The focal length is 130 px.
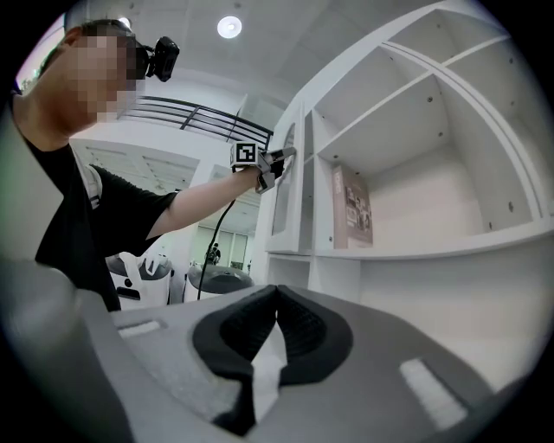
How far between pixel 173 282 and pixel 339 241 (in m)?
1.741

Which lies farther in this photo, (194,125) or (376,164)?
(194,125)

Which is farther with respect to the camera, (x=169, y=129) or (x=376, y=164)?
(x=169, y=129)

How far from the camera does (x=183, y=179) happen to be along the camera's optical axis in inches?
99.48

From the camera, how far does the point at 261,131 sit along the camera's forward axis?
93.78 inches

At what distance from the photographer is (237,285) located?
0.866 m

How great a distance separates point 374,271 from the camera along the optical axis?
36.6 cm

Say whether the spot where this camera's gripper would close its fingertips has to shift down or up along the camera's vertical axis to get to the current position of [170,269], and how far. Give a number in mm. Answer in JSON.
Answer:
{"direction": "down", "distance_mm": 353}

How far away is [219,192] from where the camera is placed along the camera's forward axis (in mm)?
336

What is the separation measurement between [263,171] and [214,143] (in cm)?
191.7

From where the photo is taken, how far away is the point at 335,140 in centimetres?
33.0

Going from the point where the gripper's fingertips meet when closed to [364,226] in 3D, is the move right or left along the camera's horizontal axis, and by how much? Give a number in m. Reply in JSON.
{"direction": "right", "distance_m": 0.295}

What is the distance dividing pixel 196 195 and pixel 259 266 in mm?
1215

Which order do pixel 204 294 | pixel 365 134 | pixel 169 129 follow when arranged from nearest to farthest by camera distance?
1. pixel 365 134
2. pixel 204 294
3. pixel 169 129

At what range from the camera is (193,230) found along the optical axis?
1.420 m

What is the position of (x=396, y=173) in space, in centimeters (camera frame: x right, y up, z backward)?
(41.3, 16.2, -34.7)

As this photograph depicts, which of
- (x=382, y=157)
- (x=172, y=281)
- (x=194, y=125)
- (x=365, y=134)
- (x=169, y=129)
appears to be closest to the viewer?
(x=365, y=134)

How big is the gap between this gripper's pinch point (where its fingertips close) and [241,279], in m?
0.918

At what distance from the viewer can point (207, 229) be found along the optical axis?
5252 mm

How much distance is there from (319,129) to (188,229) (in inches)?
63.97

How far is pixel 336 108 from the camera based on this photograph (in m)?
0.463

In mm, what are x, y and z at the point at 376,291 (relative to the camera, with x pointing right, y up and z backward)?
(327, -234, -336)

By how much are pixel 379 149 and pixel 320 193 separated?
241 millimetres

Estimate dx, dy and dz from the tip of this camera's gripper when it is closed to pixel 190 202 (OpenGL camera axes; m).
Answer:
(-0.220, 0.098, -0.195)

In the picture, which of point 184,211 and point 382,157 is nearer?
point 184,211

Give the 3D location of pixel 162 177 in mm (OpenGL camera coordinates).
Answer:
(-2732, 1007, -2434)

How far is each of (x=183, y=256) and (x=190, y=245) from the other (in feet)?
0.514
